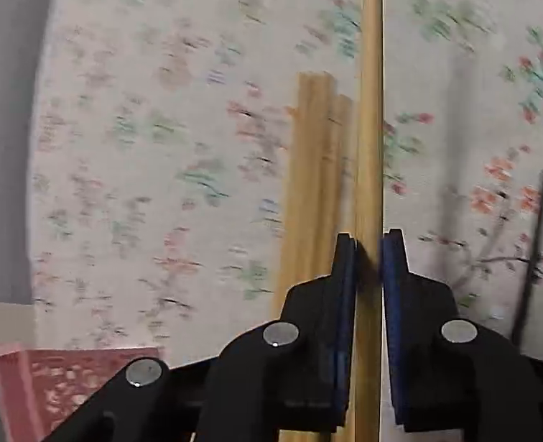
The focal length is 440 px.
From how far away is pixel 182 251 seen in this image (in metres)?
0.280

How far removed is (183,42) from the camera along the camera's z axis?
0.302 meters

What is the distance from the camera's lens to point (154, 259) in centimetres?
29.7

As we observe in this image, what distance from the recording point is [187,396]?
0.079 meters

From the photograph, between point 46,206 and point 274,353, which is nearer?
point 274,353

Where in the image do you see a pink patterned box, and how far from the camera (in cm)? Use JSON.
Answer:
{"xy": [47, 391], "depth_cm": 21.4}

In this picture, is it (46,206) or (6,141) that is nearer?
(46,206)

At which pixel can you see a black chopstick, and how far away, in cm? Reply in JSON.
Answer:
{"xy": [532, 261], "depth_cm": 15.2}

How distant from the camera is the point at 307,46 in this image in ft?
0.759

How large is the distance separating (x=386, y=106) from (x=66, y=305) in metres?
0.330

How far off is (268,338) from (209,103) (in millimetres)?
217

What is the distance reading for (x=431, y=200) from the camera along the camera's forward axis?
0.182 metres

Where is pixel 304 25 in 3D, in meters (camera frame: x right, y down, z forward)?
(0.016, -0.110, 0.233)

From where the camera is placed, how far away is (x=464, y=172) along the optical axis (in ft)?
0.568

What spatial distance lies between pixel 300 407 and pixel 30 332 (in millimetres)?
457

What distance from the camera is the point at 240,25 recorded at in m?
0.266

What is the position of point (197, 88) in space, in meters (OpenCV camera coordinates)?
(-0.052, -0.086, 0.285)

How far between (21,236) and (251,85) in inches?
18.68

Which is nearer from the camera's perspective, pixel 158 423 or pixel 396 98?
pixel 158 423
